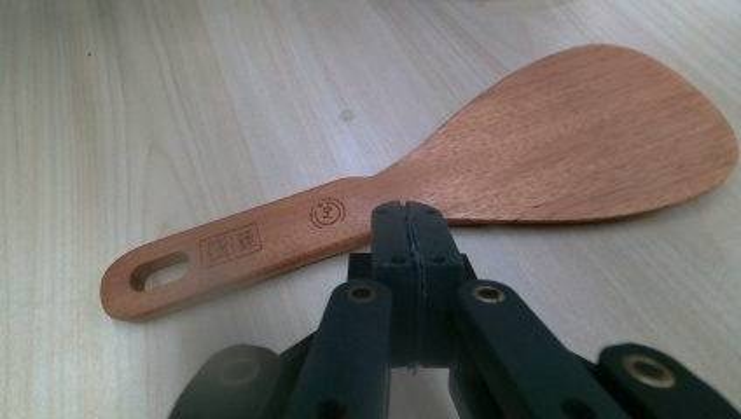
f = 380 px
[request] Tell me the width of the handle in the real world.
[reply] Approximately 24 millimetres
[request] Give me the range from the camera to the wooden spatula.
[reply] Approximately 137 millimetres
[request] Give me the longest visible dimension of the handle.
[reply] Approximately 95 millimetres
